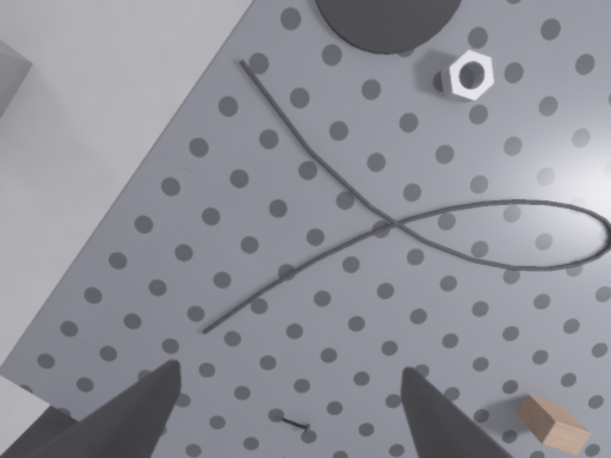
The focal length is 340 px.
**Question:** the camera and the nut @ (479, 74) less than 0.16 meters apart?
A) No
B) Yes
**Answer:** A) No

**Question:** What's the camera's distance to the block @ (553, 425)?
A) 0.495 meters
B) 0.245 meters
C) 0.172 meters
D) 0.348 meters
**Answer:** B) 0.245 meters

**Question:** distance from the bolt @ (297, 425) to the block @ (553, 425)?
A) 0.106 meters
B) 0.187 meters
**Answer:** B) 0.187 meters

